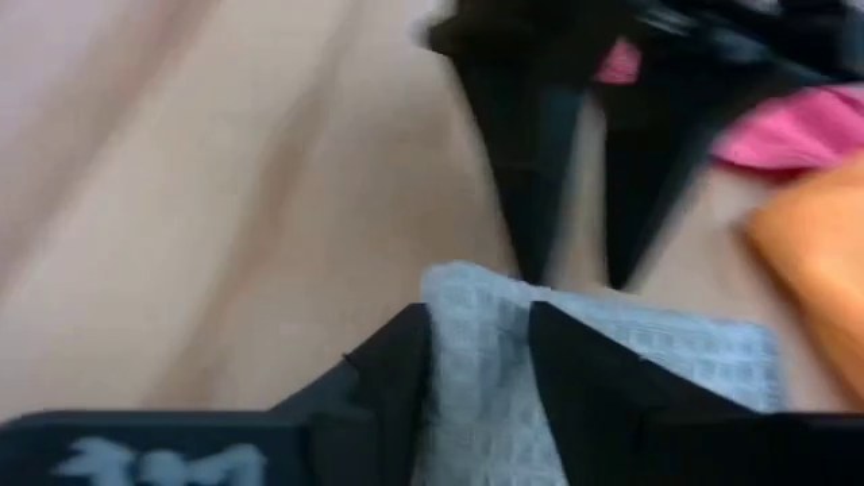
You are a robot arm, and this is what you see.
[request] In the left-right direction, how far is the pink cloth at (799,134) from the fingers? Answer in centimeters. A rough figure will do.
[reply] right by 21 cm
[request] Identify whether the orange towel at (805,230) is left or right of the gripper in the image.
[reply] right
[request] How far past the fingertips, in the pointing direction, is the orange towel? Answer in centimeters. A rough figure will do.
[reply] about 9 cm
[request] which direction should the robot hand go, and how much, to face the grey cloth at (488,447) straight on
Answer in centimeters. A rough figure will do.
[reply] right by 0 cm and down by 2 cm
